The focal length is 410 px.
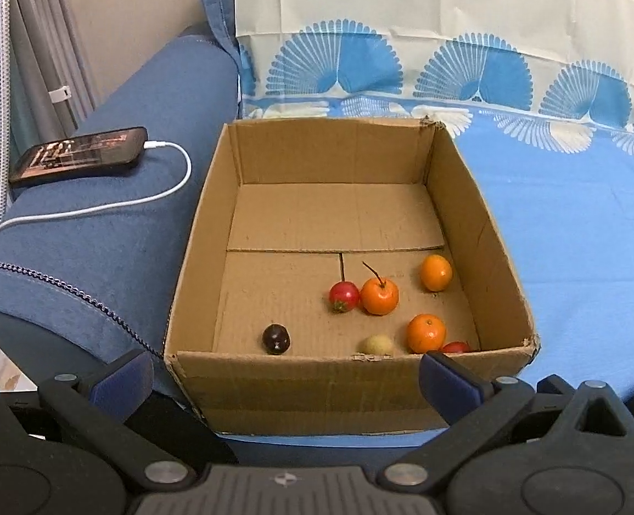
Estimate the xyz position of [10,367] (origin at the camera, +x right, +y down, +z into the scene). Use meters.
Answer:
(-0.822, 0.304, 0.845)

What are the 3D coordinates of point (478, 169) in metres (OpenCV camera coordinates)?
(0.277, -0.149, 0.645)

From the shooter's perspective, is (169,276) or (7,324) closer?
(7,324)

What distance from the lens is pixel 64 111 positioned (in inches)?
29.47

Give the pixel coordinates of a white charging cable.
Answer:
(132, 203)

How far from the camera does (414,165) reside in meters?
0.55

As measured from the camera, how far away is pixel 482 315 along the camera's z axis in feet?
1.26

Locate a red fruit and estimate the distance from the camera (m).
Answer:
(344, 296), 0.409 m

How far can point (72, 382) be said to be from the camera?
0.09 m

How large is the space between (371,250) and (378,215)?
0.216ft

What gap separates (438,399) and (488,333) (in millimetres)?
281

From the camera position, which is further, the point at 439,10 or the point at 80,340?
the point at 439,10

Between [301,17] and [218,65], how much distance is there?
0.622 ft

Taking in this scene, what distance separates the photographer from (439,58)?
72.6 centimetres

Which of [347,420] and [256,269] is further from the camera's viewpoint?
[256,269]

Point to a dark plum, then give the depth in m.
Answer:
(276, 339), 0.375 m

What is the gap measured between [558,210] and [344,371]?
0.50 metres

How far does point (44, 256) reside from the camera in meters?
0.29

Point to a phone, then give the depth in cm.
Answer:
[80,156], 38.0 cm

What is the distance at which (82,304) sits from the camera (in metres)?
0.29

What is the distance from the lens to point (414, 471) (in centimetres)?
6.2

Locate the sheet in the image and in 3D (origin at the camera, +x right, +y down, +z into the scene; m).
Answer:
[601, 229], at (0.461, -0.044, 0.539)

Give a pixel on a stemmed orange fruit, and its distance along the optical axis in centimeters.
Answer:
[379,296], 40.4 centimeters
